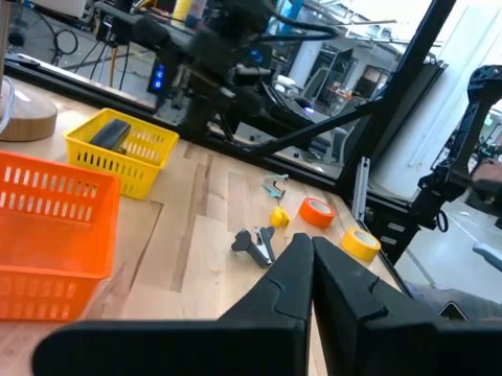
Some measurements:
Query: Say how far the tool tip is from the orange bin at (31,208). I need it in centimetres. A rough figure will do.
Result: 33 cm
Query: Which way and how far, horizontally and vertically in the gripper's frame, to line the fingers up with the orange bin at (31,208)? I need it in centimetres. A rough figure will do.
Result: left 25 cm, down 7 cm
